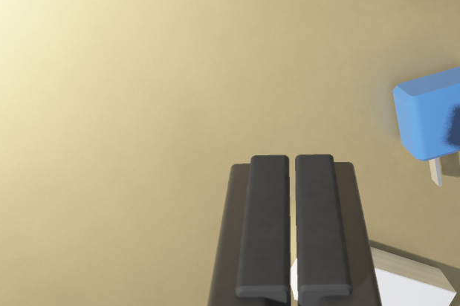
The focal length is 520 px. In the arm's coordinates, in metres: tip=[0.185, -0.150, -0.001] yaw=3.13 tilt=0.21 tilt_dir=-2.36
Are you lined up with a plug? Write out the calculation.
Plug: at (445, 116)
Going straight down, the gripper lands at: (252, 75)
Error right in the image ≈ 0.065 m
Error up in the image ≈ -0.013 m
Image right, in the arm's axes = (cos(yaw), sin(yaw)) = (cos(3.13), sin(3.13)) = (-1.000, 0.012)
Image up, in the arm's axes = (-sin(yaw), cos(yaw)) = (-0.012, -1.000)
Move = error right × image right + error up × image up = 0.065 × (-1.000, 0.012) + (-0.013) × (-0.012, -1.000) = (-0.065, 0.014) m
Goal = tip + move = (0.185, -0.150) + (-0.065, 0.014) = (0.120, -0.136) m
Distance to move = √((-0.065)² + 0.014²) = 0.066 m
Lined up (within 0.02 m)? 0.066 ≥ 0.02, so no
